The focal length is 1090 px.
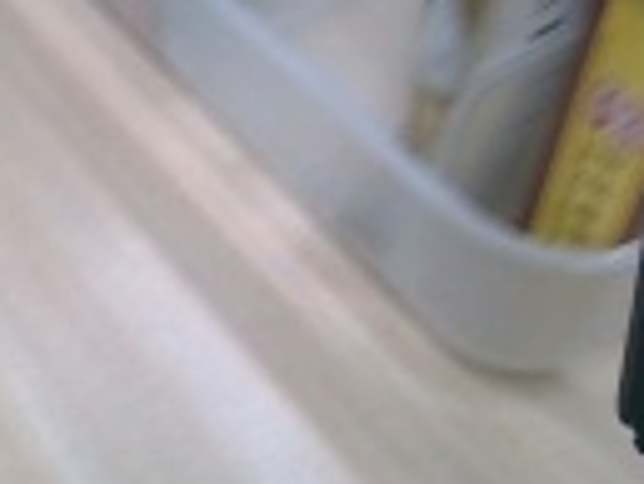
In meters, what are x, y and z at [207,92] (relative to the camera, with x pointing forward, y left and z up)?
(0.238, 0.026, 0.033)

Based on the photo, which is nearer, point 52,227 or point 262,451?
point 262,451

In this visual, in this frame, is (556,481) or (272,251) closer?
(556,481)

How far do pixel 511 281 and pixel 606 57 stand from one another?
0.126 feet

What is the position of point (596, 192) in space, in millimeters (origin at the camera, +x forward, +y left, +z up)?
(196, -46, 9)

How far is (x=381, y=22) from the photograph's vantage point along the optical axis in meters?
0.269

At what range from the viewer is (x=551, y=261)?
0.172 m

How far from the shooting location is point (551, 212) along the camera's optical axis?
0.679 ft

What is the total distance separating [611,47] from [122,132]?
113mm

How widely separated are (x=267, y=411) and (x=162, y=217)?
0.163 feet

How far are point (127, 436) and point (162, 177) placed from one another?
6.2 centimetres

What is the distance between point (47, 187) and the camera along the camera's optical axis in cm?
23.3

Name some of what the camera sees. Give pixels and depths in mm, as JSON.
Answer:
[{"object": "bin", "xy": [391, 192], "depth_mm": 188}]

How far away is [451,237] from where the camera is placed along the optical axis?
7.08 inches

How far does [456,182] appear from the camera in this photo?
197mm

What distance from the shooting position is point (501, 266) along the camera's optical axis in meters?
0.178

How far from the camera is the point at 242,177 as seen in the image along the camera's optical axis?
239 millimetres
